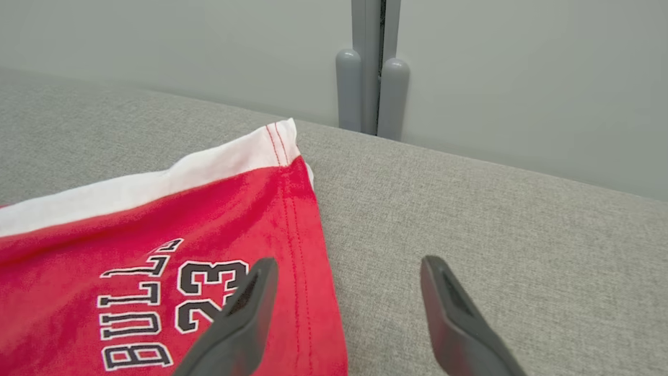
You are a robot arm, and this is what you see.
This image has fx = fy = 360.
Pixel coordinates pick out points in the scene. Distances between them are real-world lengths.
est. distance the spot at pixel (x=136, y=151) to the spot at pixel (x=354, y=371)	0.21 m
estimated 3D distance, the spot at pixel (x=329, y=195) to the spot at pixel (x=560, y=347)	0.15 m
nearest pick (the spot at pixel (x=136, y=151), the spot at pixel (x=560, y=347))	The spot at pixel (x=560, y=347)
camera range to the spot at pixel (x=429, y=245)	0.20 m
